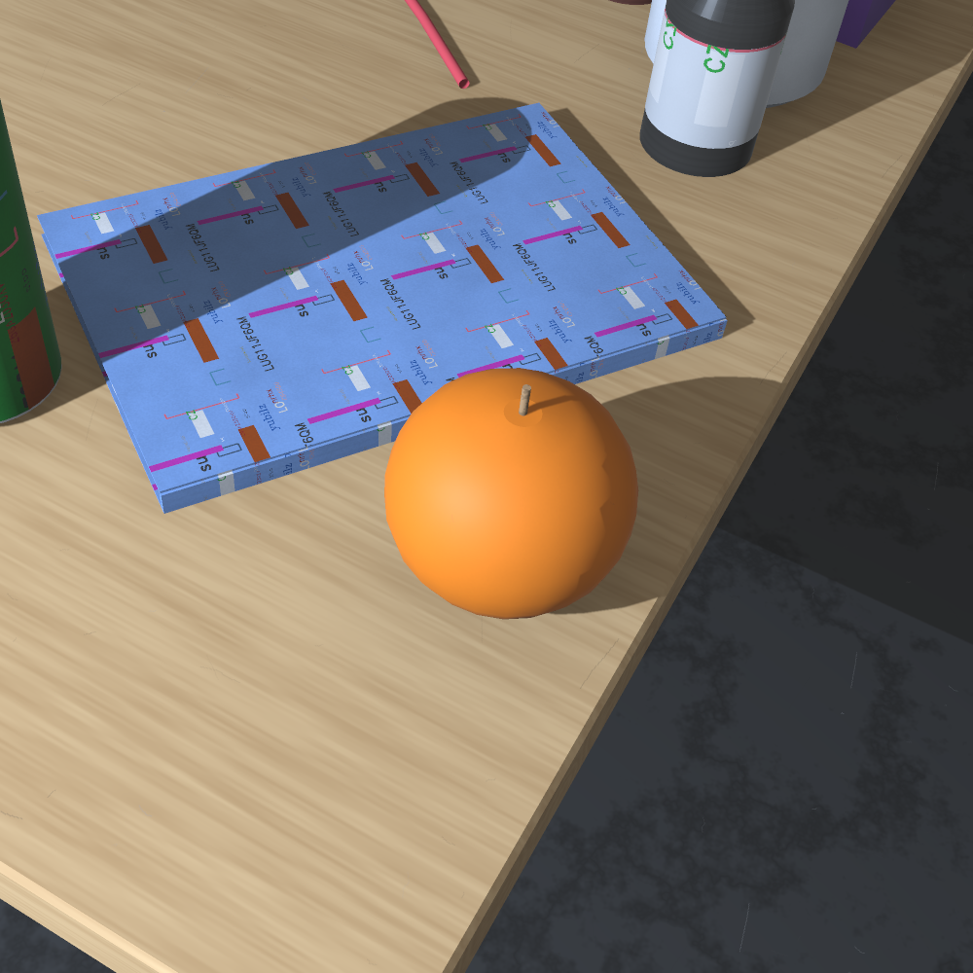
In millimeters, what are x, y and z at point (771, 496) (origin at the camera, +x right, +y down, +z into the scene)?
(331, 12, 1500)

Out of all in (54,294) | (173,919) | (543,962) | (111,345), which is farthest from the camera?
(543,962)

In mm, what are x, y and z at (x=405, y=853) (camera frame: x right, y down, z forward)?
(-22, 101, 356)

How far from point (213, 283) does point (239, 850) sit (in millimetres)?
222

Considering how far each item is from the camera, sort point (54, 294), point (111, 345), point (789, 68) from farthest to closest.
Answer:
point (789, 68)
point (54, 294)
point (111, 345)

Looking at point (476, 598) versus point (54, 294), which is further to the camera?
point (54, 294)

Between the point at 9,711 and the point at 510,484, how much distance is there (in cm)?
16.0

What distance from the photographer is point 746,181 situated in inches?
22.43

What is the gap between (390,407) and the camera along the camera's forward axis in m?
0.450

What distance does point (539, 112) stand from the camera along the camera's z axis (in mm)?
573

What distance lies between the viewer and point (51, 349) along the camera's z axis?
442 millimetres

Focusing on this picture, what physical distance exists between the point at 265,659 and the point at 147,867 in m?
0.071

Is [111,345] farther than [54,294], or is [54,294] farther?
[54,294]

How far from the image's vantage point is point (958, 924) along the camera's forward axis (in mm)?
1182

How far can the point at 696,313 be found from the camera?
0.494 metres

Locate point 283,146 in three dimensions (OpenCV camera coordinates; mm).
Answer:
(-88, -147, 558)

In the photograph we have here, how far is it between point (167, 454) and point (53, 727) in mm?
99

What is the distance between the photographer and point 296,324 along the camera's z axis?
1.550 feet

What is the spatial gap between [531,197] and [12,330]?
0.219m

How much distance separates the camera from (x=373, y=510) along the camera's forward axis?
433 mm

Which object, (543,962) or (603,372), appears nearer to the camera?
(603,372)

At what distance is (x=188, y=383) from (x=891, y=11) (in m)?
0.445

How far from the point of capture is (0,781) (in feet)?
1.179
